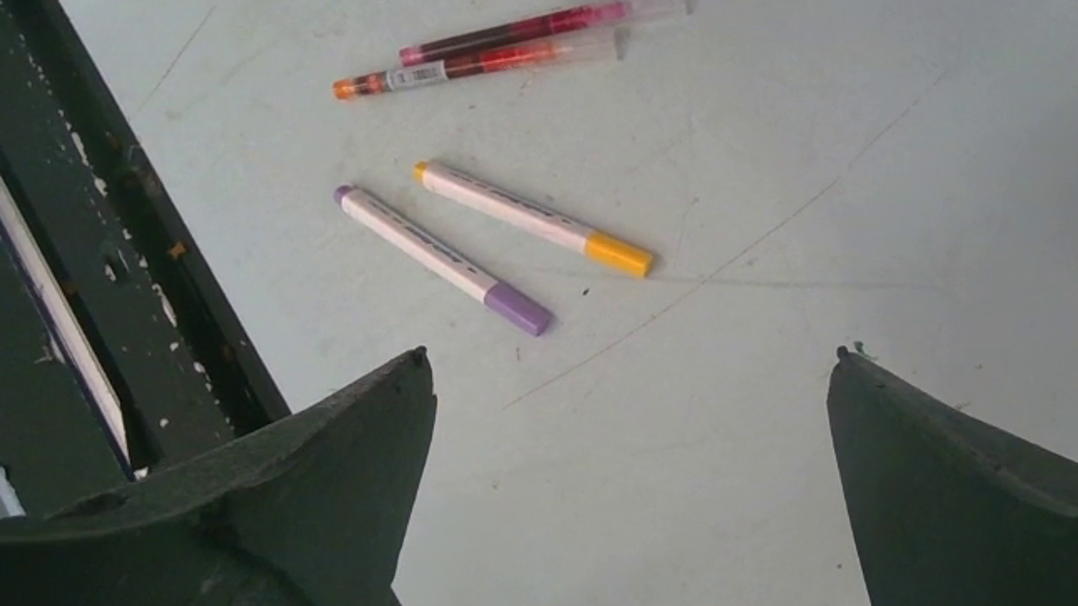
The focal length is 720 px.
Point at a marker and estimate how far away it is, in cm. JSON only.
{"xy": [357, 204], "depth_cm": 34.8}
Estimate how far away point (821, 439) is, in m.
0.329
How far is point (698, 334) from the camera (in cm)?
33.7
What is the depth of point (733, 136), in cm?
33.9
